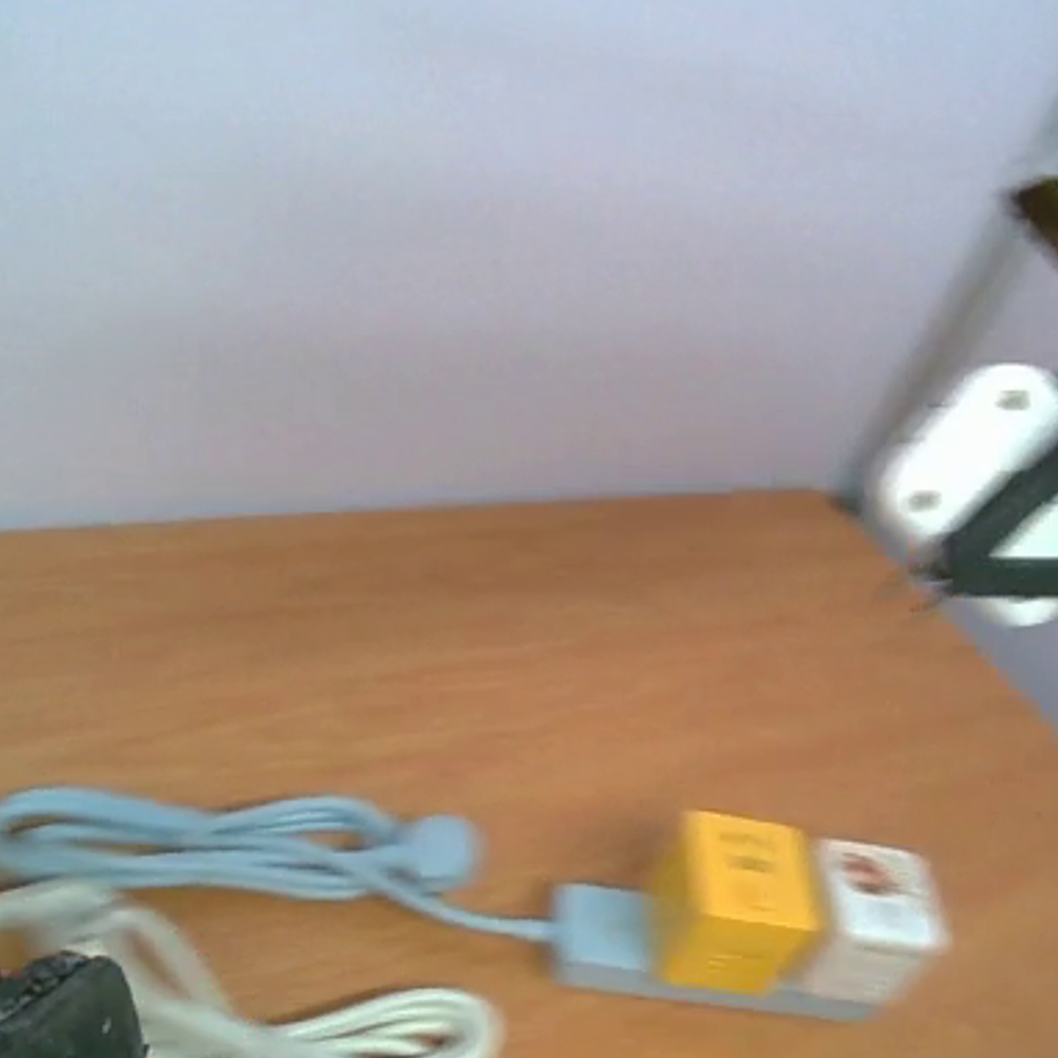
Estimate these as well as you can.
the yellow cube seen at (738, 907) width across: 7 centimeters
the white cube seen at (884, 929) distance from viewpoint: 49 centimeters
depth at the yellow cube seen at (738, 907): 47 centimeters
